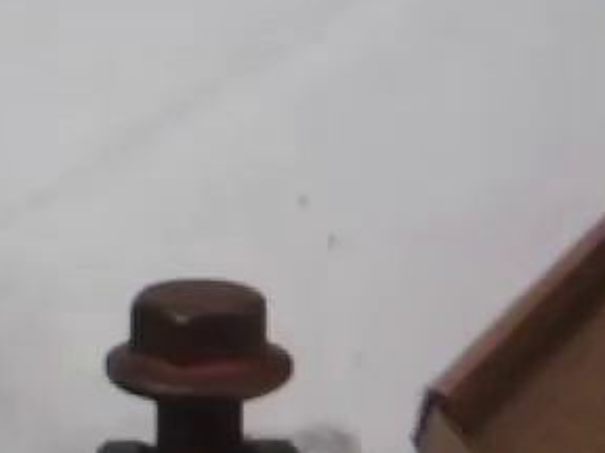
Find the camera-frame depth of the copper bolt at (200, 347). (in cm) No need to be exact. 11
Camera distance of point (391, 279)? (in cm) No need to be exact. 36
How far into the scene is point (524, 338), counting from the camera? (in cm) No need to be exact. 32
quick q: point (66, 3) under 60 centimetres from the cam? yes
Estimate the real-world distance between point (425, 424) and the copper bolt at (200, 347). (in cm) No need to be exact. 22
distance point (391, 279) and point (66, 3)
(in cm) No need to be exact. 18
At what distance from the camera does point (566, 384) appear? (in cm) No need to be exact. 35
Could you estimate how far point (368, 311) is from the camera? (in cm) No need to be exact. 36
